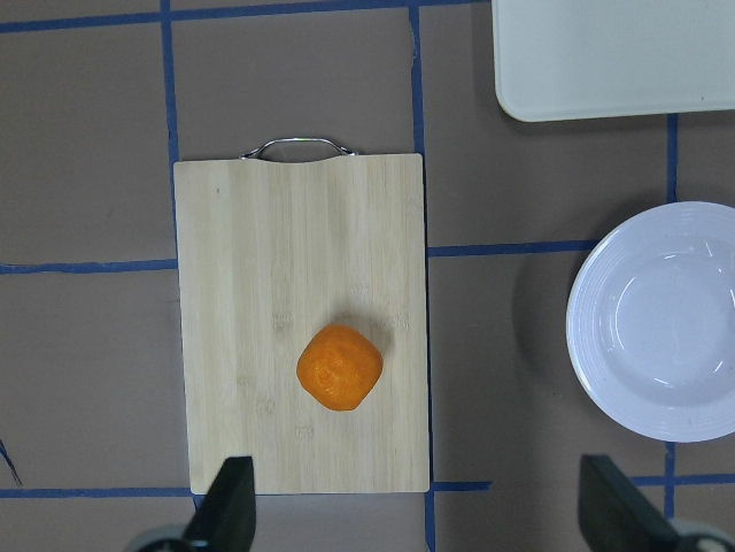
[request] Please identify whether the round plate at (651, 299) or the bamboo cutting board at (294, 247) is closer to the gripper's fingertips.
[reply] the bamboo cutting board
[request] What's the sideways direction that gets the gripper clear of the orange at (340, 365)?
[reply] right
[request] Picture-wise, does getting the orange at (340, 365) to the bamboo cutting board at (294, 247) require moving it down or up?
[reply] up
